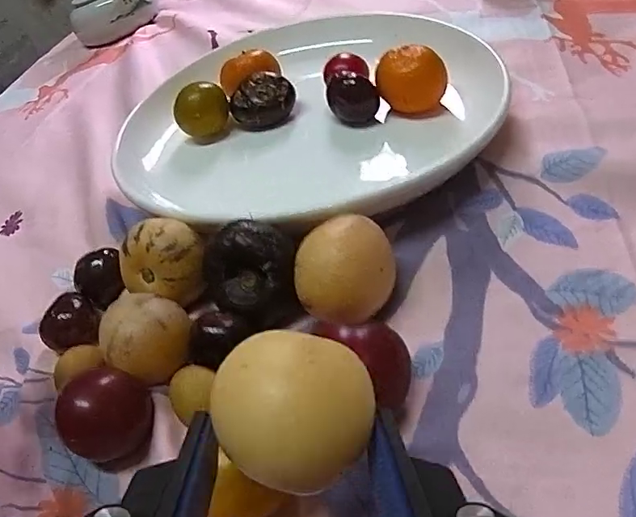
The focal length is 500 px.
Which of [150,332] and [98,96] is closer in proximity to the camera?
[150,332]

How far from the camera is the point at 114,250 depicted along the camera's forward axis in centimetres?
24.9

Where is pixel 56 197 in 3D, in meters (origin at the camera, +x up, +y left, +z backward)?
(0.051, 0.204, -0.351)

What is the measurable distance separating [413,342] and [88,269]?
0.553 feet

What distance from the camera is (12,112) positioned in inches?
21.24

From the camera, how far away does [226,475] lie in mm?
143

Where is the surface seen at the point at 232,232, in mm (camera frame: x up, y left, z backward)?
(11, 37, -211)

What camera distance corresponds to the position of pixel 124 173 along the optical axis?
28.1cm

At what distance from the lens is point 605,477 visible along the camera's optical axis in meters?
0.137

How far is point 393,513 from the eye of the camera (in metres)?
0.083

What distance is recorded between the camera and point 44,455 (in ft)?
0.617

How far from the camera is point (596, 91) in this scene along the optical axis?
29.2 centimetres

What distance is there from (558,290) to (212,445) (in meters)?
0.161

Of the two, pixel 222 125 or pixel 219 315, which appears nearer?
pixel 219 315

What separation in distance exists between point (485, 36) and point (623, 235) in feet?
0.778

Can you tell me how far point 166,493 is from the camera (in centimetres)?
7.9

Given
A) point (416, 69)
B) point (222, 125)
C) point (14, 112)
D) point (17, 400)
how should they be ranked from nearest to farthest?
point (17, 400)
point (416, 69)
point (222, 125)
point (14, 112)

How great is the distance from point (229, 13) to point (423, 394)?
55.6 centimetres

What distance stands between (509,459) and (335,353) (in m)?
0.092

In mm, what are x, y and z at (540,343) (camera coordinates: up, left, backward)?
(-32, -89, -182)

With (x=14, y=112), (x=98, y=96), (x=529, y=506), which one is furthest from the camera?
(x=14, y=112)

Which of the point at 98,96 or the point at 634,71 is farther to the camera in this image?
the point at 98,96

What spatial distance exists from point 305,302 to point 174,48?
1.453 ft
